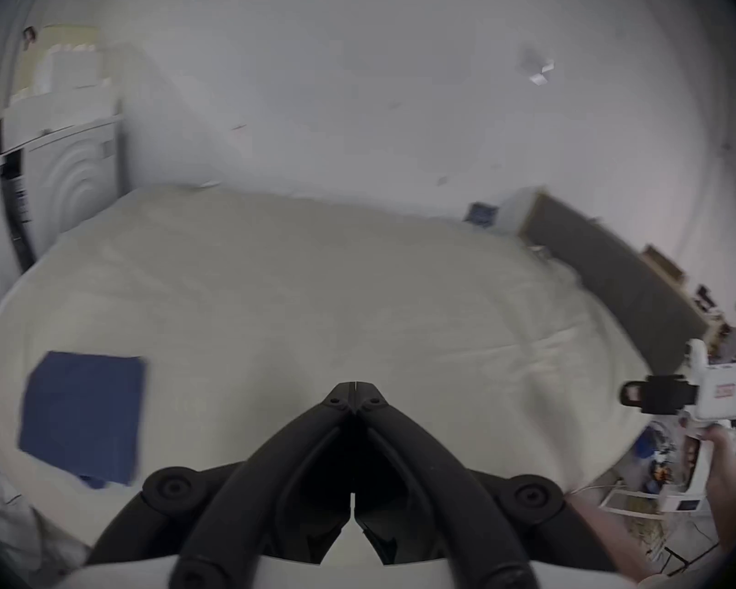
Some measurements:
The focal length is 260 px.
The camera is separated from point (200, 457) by 24.0 centimetres.
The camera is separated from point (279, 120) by 88.5 centimetres.
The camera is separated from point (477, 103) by 93.8 centimetres.
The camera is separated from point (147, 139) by 76.8 centimetres.
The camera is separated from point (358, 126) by 96.0 centimetres.
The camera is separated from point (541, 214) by 116.2 centimetres.
